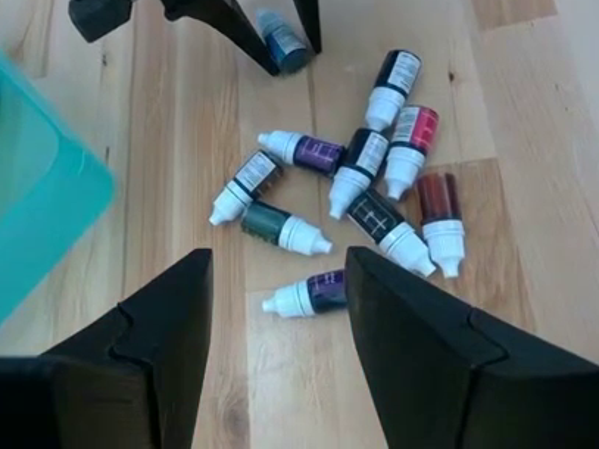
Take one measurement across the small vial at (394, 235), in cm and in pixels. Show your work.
Actual span ≈ 4.8 cm
Opposite edges: (358, 197), (430, 273)
Span in pixels = √((430 − 358)² + (273 − 197)²) = 105 px
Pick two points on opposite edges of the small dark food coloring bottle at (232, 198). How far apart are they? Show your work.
Actual span ≈ 4.8 cm
Opposite edges: (211, 220), (273, 158)
Span in pixels = √((273 − 211)² + (220 − 158)²) = 88 px
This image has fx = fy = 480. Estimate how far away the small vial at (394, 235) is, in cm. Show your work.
Depth = focal length × actual span ÷ span in pixels = 480 × 4.8 ÷ 105 = 21.9 cm
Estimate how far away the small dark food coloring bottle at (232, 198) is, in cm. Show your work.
Depth = focal length × actual span ÷ span in pixels = 480 × 4.8 ÷ 88 = 26.2 cm
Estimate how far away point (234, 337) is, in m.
0.251
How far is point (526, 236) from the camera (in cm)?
21.9
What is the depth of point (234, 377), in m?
0.244
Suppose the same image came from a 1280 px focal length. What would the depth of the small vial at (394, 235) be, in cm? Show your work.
Depth = focal length × actual span ÷ span in pixels = 1280 × 4.8 ÷ 105 = 58.5 cm
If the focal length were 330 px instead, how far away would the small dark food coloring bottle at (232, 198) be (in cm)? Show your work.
Depth = focal length × actual span ÷ span in pixels = 330 × 4.8 ÷ 88 = 18.0 cm
